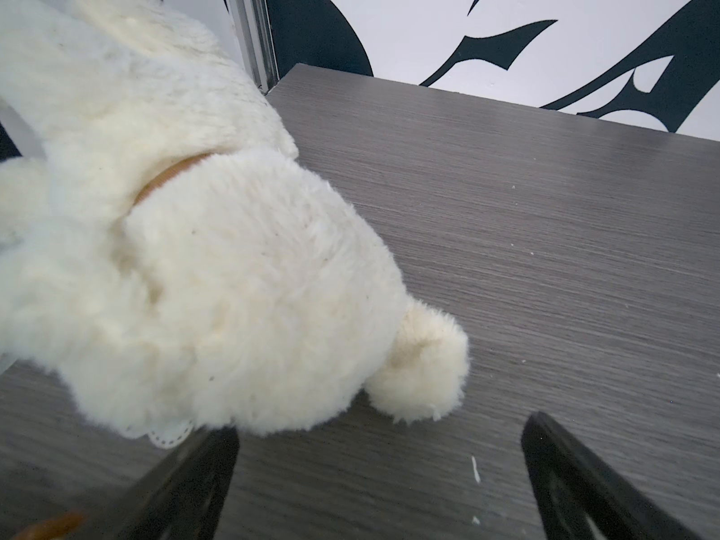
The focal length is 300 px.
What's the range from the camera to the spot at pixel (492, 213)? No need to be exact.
Its depth is about 249 millimeters.

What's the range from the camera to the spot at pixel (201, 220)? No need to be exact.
Its depth is about 94 millimeters.

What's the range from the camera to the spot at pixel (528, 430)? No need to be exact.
Its depth is about 97 millimeters.

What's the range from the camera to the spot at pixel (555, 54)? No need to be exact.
Its depth is about 335 millimeters.

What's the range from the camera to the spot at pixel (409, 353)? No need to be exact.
Its depth is about 153 millimeters.

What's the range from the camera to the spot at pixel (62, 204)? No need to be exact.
Its depth is about 129 millimeters.

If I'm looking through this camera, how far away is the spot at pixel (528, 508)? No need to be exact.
137 millimeters or so.

